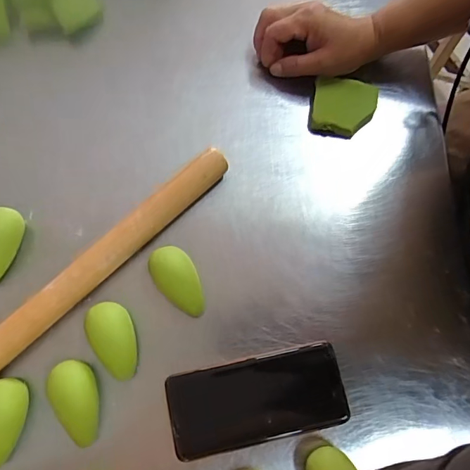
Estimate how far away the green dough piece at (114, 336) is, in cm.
39.9
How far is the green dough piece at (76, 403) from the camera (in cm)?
37.8
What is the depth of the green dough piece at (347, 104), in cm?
47.7
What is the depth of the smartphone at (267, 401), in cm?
39.7
